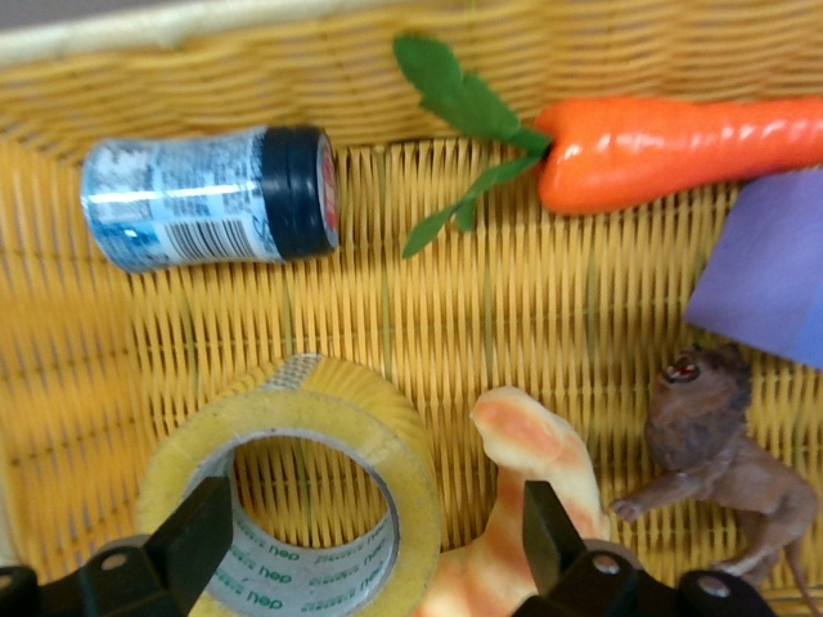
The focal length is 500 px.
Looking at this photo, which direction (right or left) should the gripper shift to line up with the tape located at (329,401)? Left
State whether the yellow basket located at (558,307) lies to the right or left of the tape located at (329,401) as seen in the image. Right
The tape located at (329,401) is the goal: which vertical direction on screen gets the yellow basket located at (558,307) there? Down
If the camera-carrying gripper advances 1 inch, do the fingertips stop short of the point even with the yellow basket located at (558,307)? Yes
